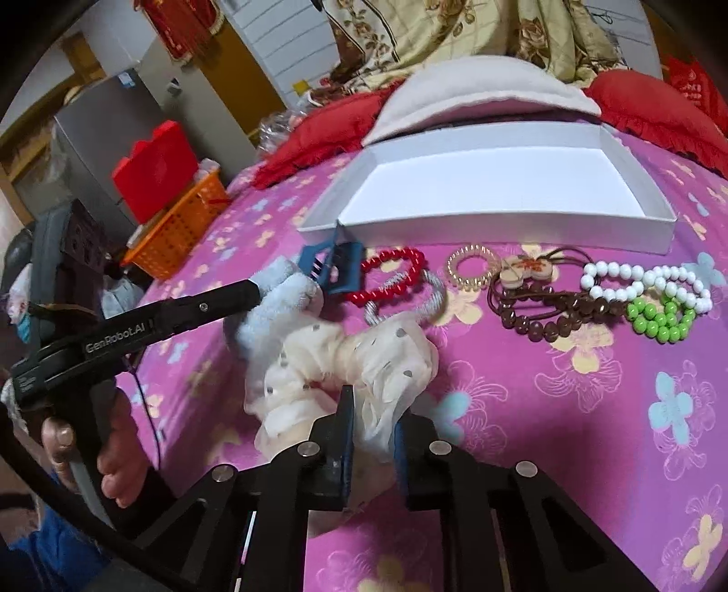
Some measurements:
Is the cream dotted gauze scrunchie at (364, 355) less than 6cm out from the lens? no
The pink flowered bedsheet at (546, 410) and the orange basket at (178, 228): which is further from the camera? the orange basket
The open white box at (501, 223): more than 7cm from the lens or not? yes
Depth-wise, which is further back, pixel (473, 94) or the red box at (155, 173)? the red box at (155, 173)
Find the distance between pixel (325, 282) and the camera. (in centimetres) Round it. about 21cm
